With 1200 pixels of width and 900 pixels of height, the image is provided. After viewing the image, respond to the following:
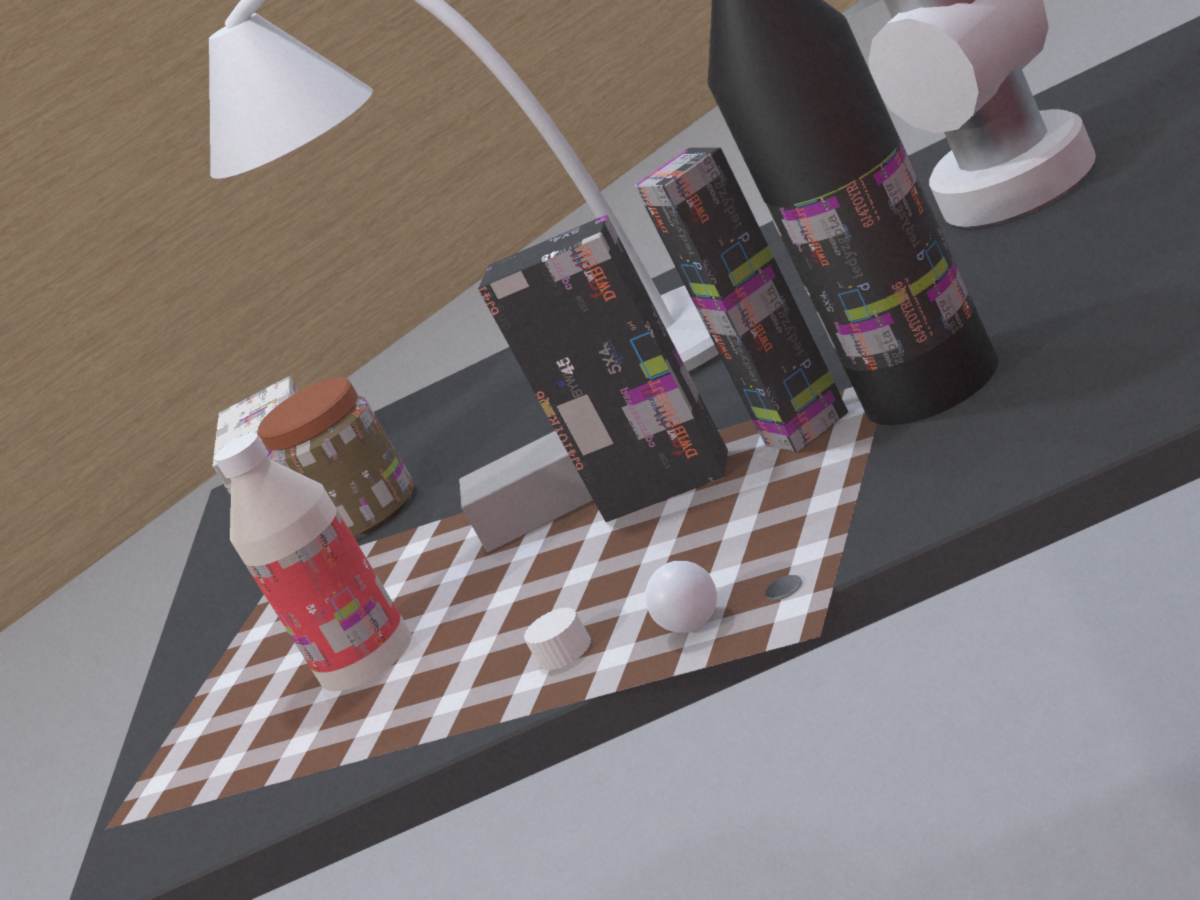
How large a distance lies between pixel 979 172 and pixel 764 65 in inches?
13.79

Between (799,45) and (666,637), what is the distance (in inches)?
13.37

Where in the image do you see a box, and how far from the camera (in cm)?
(605, 369), 128.8 cm

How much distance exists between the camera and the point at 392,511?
4.969ft

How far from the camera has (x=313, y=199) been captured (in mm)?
4906

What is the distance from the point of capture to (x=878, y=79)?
1.465 m

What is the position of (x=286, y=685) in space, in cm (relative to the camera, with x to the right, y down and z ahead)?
(-20.4, 15.3, 135.2)

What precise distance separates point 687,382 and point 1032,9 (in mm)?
385

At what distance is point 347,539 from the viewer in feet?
4.231

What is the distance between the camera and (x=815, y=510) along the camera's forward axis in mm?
1215

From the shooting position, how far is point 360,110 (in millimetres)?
4961

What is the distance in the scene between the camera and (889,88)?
1.463 m

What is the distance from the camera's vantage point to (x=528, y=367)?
1.294 m

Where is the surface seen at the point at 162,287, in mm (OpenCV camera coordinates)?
(-989, -368, 4709)

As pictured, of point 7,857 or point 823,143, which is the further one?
point 7,857

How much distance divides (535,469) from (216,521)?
0.433 metres

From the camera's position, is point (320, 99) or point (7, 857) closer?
point (320, 99)

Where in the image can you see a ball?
(681, 596)

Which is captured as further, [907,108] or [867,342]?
[907,108]
